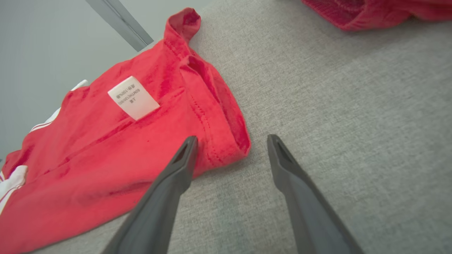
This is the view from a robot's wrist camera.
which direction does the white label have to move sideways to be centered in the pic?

right

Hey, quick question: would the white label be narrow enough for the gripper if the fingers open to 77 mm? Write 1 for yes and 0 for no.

1

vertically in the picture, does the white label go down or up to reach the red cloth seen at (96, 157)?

down

